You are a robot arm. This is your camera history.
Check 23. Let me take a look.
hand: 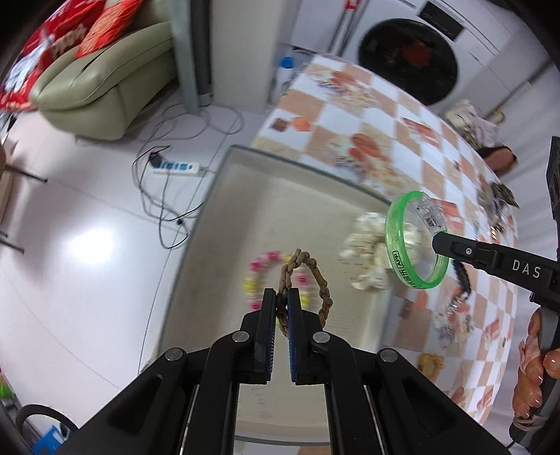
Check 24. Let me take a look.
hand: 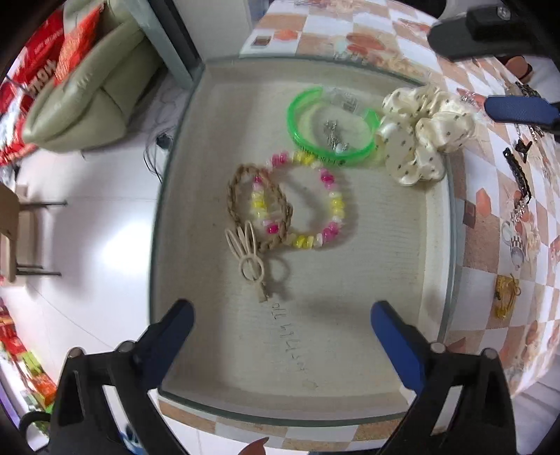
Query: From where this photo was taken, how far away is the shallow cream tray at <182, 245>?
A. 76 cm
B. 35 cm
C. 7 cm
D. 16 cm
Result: D. 16 cm
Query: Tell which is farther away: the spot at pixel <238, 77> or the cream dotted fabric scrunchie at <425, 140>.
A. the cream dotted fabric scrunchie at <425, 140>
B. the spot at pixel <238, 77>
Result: B. the spot at pixel <238, 77>
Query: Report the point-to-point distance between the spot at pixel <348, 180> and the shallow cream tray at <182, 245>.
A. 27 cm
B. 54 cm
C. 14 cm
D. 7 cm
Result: C. 14 cm
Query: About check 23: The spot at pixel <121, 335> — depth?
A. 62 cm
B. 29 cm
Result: A. 62 cm
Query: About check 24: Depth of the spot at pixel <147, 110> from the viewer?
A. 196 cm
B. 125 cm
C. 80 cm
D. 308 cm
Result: C. 80 cm
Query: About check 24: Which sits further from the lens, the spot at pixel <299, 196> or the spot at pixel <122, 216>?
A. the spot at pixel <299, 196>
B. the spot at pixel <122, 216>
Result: B. the spot at pixel <122, 216>
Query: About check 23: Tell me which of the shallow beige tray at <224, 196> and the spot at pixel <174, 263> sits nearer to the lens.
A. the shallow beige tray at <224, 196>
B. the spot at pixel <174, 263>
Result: A. the shallow beige tray at <224, 196>
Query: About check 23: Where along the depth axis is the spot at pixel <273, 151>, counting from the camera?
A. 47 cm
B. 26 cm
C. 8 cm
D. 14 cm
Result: B. 26 cm
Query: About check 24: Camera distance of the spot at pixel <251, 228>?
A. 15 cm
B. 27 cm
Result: A. 15 cm
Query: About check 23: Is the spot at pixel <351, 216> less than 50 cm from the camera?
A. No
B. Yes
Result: B. Yes
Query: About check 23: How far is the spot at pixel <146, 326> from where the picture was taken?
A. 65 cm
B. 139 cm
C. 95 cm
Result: A. 65 cm
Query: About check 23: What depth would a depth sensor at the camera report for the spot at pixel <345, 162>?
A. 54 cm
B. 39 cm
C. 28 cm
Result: C. 28 cm
